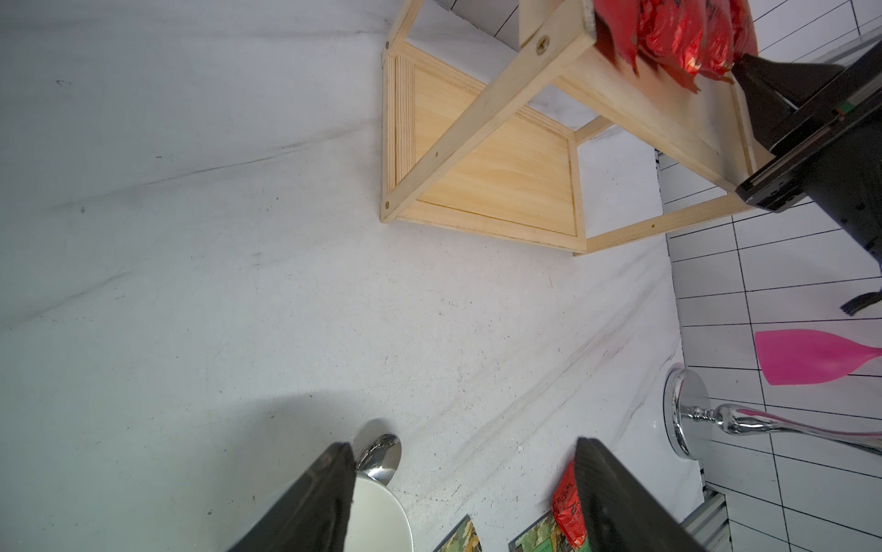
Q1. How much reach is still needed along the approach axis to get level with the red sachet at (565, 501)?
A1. 14.8 cm or so.

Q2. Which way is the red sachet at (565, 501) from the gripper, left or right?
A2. Easy: right.

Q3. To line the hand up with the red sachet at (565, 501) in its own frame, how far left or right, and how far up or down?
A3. It's 12.5 cm to the right and 28.9 cm down in the gripper's frame.

